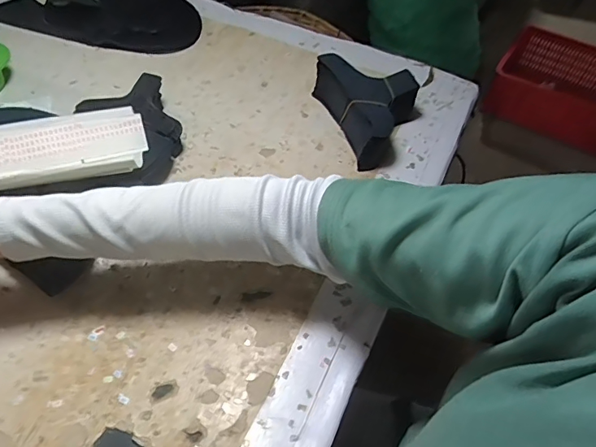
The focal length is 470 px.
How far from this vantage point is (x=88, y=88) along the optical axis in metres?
0.599

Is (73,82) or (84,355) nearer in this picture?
(84,355)

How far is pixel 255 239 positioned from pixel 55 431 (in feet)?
0.709

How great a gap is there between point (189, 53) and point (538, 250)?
1.825 feet

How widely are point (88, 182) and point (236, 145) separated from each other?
0.577ft

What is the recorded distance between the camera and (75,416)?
14.48 inches

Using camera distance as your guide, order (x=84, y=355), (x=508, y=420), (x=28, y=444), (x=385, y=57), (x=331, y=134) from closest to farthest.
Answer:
(x=508, y=420) < (x=28, y=444) < (x=84, y=355) < (x=331, y=134) < (x=385, y=57)

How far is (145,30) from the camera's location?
660mm

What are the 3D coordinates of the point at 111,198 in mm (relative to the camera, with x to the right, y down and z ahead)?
(-140, -19, 350)

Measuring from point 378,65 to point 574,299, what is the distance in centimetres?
53.4

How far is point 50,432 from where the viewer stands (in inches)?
14.16

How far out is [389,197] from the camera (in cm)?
31.8

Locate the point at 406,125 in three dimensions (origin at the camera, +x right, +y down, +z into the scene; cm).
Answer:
(13.2, -11.9, 57.8)

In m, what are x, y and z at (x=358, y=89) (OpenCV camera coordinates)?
(0.069, -0.153, 0.543)

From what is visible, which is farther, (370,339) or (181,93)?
(181,93)

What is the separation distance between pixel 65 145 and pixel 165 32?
296 mm

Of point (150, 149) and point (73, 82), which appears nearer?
point (150, 149)

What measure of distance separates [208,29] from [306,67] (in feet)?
0.557

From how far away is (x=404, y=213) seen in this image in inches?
11.79

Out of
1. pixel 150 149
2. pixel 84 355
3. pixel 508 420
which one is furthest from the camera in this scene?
pixel 150 149

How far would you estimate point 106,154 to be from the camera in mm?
475

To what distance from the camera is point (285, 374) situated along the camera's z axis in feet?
1.306

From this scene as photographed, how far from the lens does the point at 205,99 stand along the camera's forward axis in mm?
600
